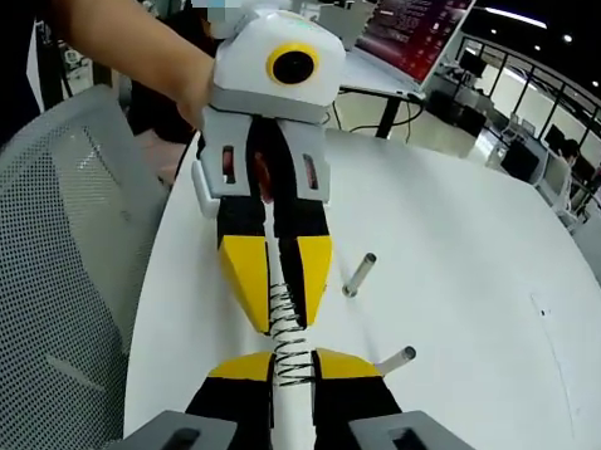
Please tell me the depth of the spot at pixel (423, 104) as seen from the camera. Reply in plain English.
Approximately 41.1 cm.
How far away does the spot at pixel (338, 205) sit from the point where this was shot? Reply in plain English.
Looks like 37.2 cm.
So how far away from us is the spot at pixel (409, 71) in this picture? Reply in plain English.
The spot at pixel (409, 71) sits about 42.6 cm away.
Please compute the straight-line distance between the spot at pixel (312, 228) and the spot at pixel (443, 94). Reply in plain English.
Approximately 515.9 cm.
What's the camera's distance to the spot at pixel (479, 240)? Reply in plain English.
Around 39.4 cm.
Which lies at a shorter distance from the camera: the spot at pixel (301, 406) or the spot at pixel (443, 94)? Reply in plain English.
The closer one is the spot at pixel (301, 406).
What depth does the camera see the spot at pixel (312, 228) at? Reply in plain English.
It's 14.6 cm away.
